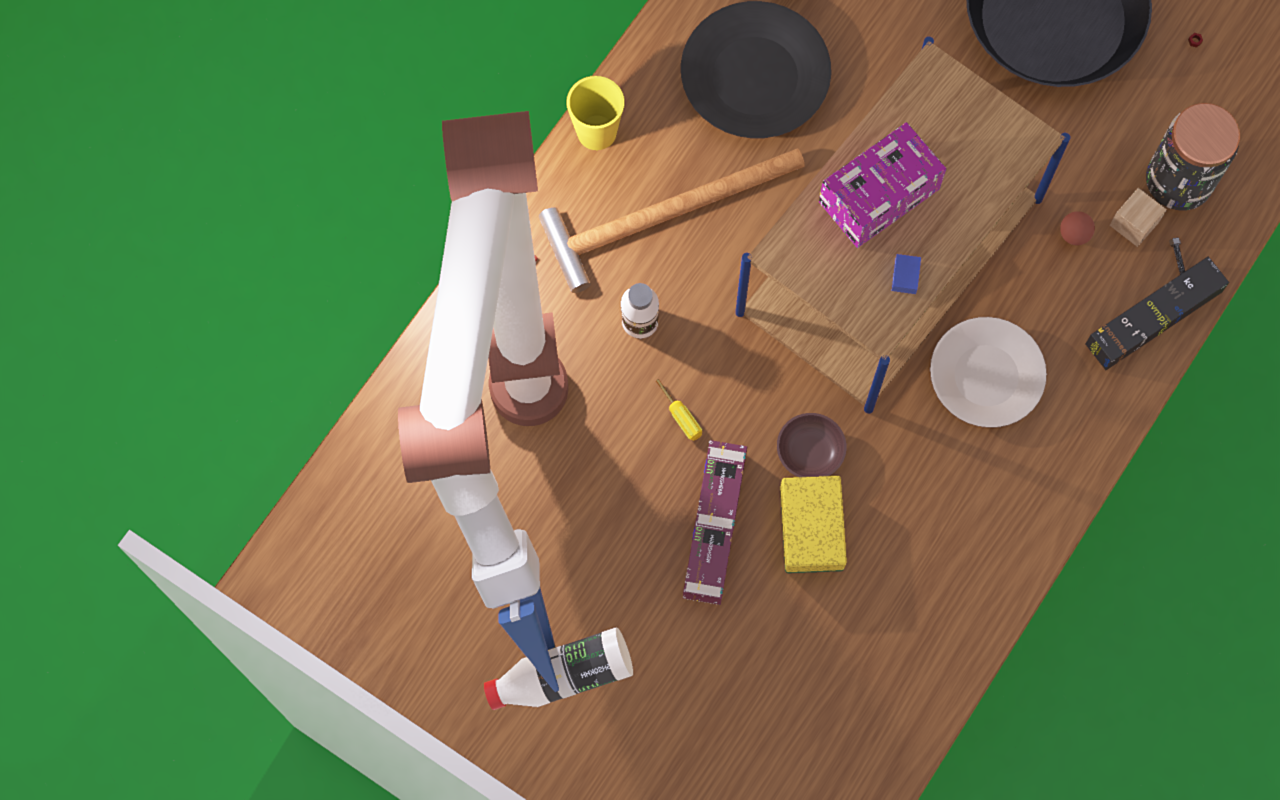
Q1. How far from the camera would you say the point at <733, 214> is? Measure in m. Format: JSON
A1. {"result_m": 2.84}

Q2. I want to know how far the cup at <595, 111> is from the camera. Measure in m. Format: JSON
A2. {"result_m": 2.86}

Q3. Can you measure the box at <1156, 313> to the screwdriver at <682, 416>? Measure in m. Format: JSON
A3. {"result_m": 0.60}

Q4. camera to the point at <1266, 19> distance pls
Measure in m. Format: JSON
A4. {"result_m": 2.91}

